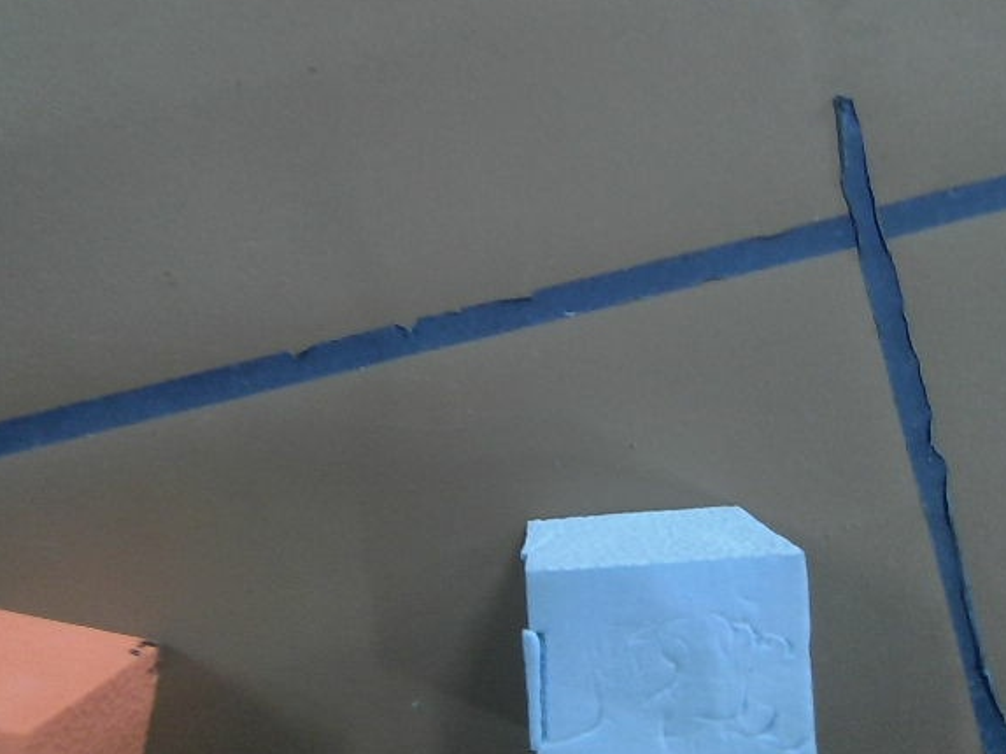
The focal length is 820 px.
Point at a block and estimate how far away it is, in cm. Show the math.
Pixel: (666, 635)
Endpoints: (522, 645), (808, 630)
Size in the image = √((808 - 522)² + (645 - 630)²) = 286 px
Actual size ≈ 5.9 cm
Distance from the camera = focal length · actual size / size in the image = 820 · 5.9 / 286 = 16.9 cm
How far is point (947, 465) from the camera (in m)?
0.229
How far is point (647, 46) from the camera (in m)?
0.231
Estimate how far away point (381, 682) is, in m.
0.225
